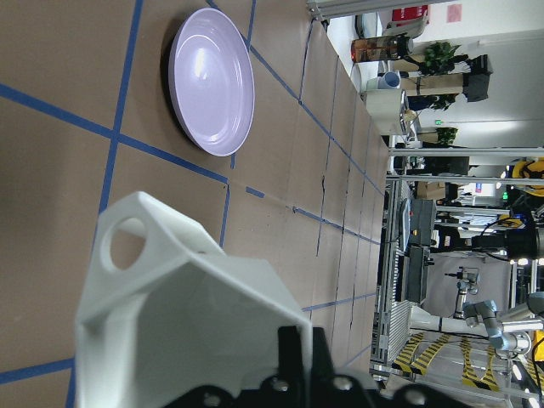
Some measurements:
**Question:** Judging from the image, how far is the point at <307, 147> from the point at <11, 306>? Report lengths in cm. Round it.
**Answer:** 73 cm

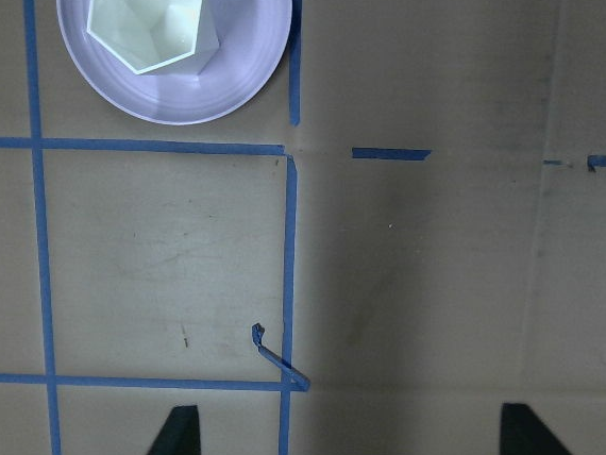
**Question:** Judging from the image, how far is the point at <230, 184> from the point at <391, 167>? Report lengths in cm. Round it.
**Answer:** 15 cm

